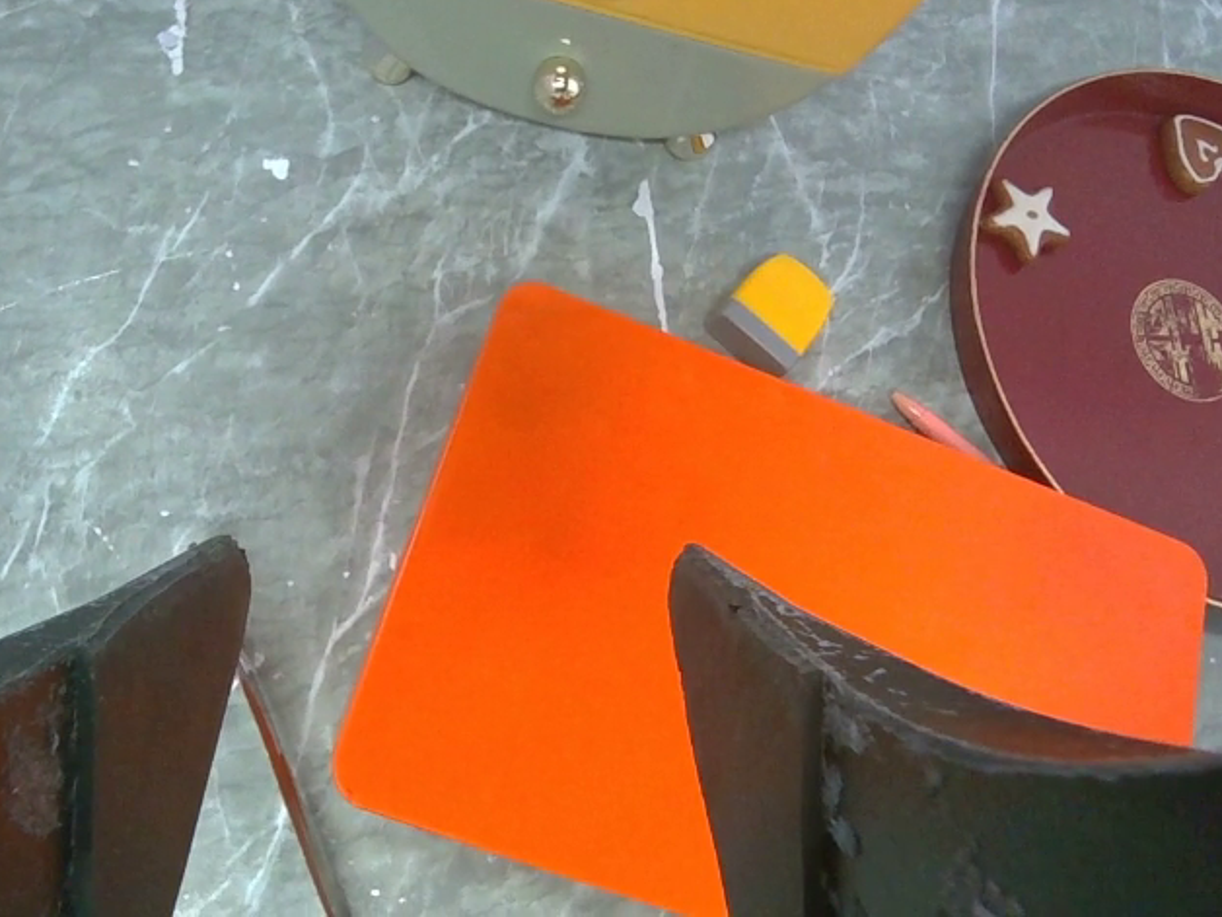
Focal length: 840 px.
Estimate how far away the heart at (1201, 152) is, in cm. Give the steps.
Real size ≈ 4.3 cm
Edges: (1176, 114), (1218, 178)
Apparent size = sqrt((1218 - 1176)^2 + (178 - 114)^2) = 77 px
Distance = focal length * real size / apparent size = 840 * 4.3 / 77 = 46.9 cm
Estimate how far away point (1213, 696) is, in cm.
41.2
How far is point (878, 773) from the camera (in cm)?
6.9
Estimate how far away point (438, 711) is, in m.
0.282
